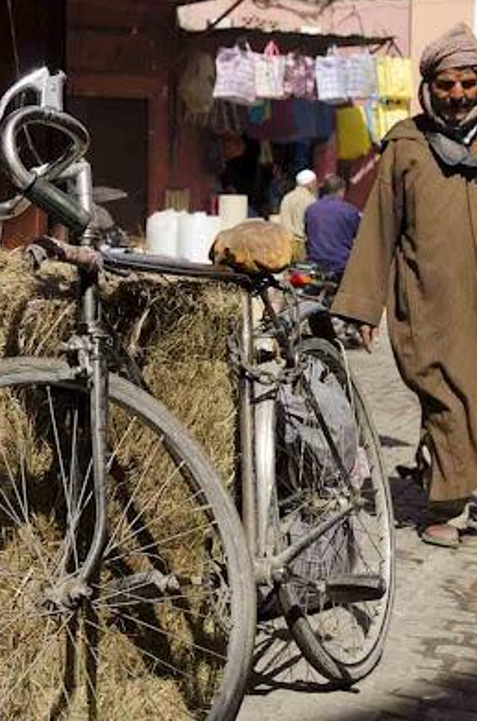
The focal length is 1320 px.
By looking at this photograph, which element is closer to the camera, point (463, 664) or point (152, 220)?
point (463, 664)

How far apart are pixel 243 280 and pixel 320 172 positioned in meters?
15.5

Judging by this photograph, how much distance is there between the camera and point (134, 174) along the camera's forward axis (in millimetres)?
16103

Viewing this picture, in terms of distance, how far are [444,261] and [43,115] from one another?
2.67 m

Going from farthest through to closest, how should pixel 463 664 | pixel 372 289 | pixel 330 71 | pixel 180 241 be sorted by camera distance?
pixel 330 71 > pixel 180 241 > pixel 372 289 > pixel 463 664

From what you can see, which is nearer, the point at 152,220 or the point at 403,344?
the point at 403,344

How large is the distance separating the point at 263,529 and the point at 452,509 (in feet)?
7.55

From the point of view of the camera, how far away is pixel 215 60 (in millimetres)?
15481

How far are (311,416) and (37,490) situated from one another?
107cm

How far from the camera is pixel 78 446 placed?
2.89 meters

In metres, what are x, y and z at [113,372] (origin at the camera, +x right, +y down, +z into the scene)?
(-0.28, 0.03, 2.95)

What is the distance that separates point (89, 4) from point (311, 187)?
3244mm

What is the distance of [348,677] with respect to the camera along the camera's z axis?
3.59m

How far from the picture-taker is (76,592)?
268cm

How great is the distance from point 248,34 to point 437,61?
10.7 meters

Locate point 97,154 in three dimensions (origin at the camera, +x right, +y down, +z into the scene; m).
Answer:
(-1.69, -2.46, 15.77)

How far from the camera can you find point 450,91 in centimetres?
508

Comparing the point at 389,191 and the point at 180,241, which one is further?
the point at 180,241

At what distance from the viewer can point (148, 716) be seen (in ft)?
10.6

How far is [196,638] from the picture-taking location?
10.9 feet

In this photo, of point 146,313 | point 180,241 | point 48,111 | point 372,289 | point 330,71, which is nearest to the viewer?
point 48,111

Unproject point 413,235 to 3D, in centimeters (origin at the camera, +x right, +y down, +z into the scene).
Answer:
(68, -48, 514)

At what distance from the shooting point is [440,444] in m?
5.12
